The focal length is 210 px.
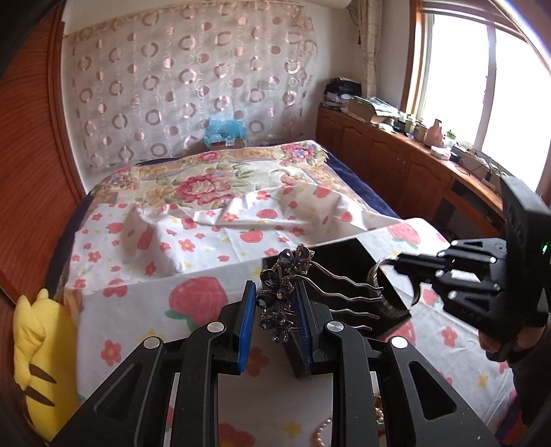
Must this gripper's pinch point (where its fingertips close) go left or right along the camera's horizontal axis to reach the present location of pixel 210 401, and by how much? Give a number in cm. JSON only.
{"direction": "left", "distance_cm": 1.8}

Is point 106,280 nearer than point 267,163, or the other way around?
point 106,280

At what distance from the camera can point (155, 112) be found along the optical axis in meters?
1.378

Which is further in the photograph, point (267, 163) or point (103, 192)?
point (267, 163)

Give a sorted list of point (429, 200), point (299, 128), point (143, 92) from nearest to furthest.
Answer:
point (429, 200)
point (143, 92)
point (299, 128)

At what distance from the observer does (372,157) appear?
58.49 inches

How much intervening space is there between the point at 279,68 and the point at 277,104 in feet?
1.185

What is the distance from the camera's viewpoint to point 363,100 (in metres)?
1.353

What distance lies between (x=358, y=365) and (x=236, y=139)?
1.901 metres

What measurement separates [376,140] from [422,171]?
470 millimetres

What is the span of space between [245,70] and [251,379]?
203.7 cm

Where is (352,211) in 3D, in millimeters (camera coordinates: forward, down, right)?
(685, -75, 264)

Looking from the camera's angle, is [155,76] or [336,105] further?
[336,105]

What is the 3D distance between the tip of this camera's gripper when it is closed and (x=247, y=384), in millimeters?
130

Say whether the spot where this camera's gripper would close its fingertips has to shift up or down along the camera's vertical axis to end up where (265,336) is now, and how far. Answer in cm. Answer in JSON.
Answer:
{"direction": "down", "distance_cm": 8.0}

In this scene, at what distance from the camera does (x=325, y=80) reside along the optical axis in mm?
1706

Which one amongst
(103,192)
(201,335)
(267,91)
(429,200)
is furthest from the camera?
(267,91)

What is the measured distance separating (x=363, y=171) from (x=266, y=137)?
3.185ft

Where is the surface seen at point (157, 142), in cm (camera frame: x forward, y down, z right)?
(156.3, -82.4, -105.1)

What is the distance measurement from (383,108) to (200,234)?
163.4 cm

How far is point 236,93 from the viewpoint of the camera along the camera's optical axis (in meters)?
1.579

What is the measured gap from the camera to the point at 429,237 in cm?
36.1

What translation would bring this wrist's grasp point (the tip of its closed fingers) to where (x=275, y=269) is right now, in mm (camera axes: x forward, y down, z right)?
(13, -11, 1)

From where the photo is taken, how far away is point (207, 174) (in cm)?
105.7

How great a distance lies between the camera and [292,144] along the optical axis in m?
1.328

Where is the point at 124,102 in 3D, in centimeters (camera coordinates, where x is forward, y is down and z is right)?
(117.5, -110.6, -126.7)

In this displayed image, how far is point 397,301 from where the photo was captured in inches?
7.75
